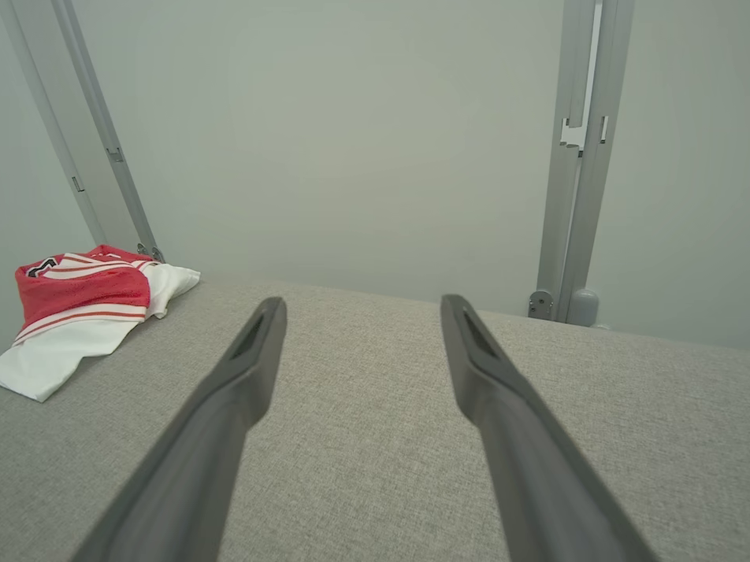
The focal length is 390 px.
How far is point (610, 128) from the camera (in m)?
0.45
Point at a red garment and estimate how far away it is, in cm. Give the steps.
Pixel: (91, 285)
Endpoints: (21, 302), (146, 278)
Size in pixels = sqrt((146 - 21)^2 + (302 - 278)^2) = 127 px
Actual size: about 12.9 cm
Depth = focal length * actual size / size in pixels = 390 * 12.9 / 127 = 39.6 cm
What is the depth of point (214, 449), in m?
0.07
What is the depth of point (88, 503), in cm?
22.4
